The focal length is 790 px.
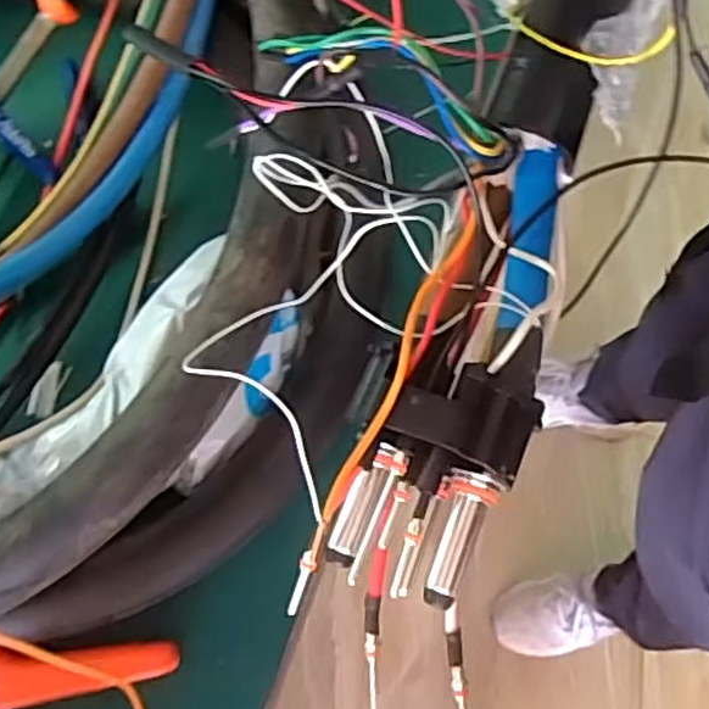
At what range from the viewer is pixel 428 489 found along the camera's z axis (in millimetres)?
247

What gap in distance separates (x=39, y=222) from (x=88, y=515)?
8.52 inches

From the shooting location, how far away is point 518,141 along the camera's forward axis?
0.293 metres

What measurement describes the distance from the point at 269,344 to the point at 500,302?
7.75 inches

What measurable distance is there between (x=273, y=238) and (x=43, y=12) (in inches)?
10.08

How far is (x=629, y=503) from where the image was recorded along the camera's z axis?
1245 mm

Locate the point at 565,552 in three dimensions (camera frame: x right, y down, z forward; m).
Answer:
(0.324, 0.301, 1.220)

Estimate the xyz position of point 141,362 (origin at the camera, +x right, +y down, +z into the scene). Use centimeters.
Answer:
(-11.1, 0.4, 42.1)

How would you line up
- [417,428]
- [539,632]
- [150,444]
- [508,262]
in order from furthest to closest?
1. [539,632]
2. [150,444]
3. [508,262]
4. [417,428]

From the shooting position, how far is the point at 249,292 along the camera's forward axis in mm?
398

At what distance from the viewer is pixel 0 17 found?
0.574 meters

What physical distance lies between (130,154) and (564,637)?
1.000 meters

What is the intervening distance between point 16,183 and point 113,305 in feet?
0.342

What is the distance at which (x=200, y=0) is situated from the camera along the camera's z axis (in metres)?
0.495

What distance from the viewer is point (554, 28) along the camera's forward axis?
0.336 meters

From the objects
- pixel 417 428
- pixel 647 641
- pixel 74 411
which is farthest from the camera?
pixel 647 641

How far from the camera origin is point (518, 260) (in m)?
0.280

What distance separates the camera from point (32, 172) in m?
0.528

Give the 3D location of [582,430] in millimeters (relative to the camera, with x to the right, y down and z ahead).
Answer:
(376, 124, 1299)

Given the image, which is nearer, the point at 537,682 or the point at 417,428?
the point at 417,428

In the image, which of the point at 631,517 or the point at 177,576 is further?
the point at 631,517

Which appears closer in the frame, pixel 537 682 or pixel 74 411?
pixel 74 411

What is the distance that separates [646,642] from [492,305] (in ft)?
3.113
